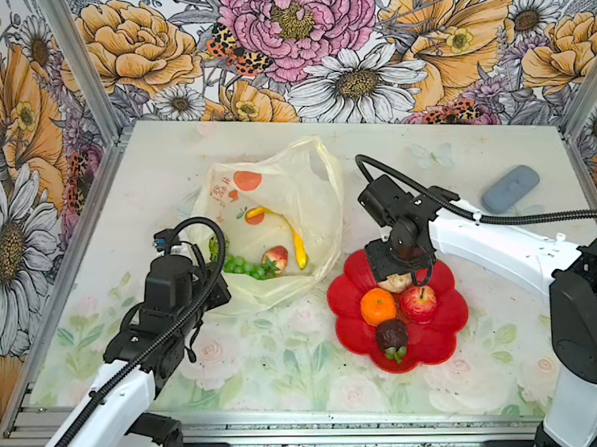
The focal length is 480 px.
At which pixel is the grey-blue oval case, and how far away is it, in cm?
(502, 194), 106.9 cm
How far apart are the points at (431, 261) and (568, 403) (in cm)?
28.4
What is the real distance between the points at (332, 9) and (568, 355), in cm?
78.5
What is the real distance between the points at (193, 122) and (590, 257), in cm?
99.4
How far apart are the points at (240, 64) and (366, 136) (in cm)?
36.5
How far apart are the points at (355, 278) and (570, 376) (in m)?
0.452
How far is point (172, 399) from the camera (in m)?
0.825
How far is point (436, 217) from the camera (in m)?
0.626
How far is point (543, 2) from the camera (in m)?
1.011
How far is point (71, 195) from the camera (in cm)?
108.6
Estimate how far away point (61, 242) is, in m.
1.046
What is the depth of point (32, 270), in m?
0.938
